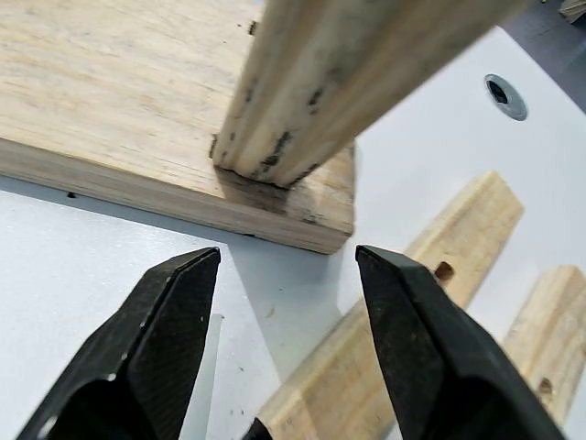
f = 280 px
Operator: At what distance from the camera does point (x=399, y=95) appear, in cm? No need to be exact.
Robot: 7 centimetres from the camera.
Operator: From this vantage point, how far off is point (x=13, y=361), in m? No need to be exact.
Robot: Approximately 0.10 metres.
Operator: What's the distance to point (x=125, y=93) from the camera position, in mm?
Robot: Close to 112 millimetres.
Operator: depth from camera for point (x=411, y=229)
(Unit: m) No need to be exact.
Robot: 0.18 metres or so.
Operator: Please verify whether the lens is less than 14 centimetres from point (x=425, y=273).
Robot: yes
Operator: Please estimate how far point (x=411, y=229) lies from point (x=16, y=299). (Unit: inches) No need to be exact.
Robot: The distance is about 8 inches.
